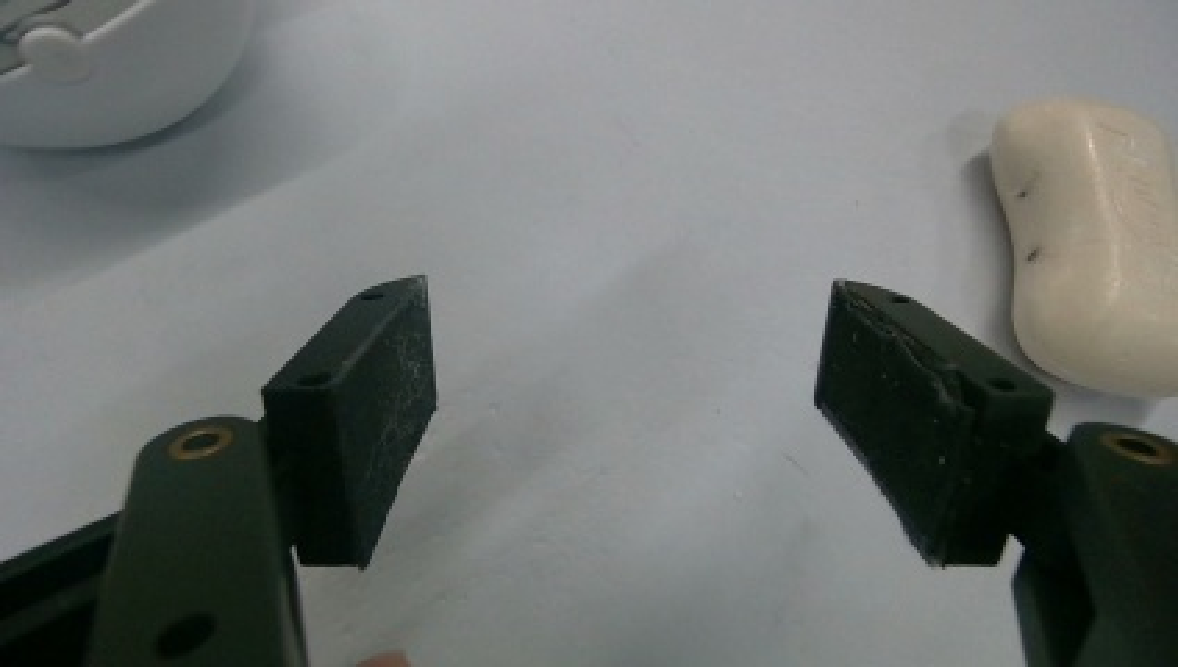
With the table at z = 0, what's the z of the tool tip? 4.7 cm
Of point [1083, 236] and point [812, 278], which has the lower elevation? Point [812, 278]
